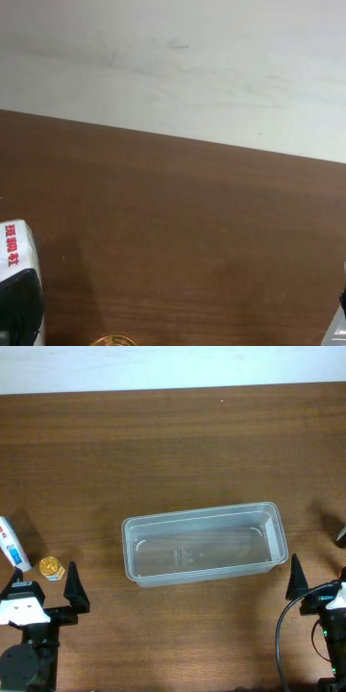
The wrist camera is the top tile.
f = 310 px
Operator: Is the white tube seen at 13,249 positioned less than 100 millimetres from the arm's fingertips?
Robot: nope
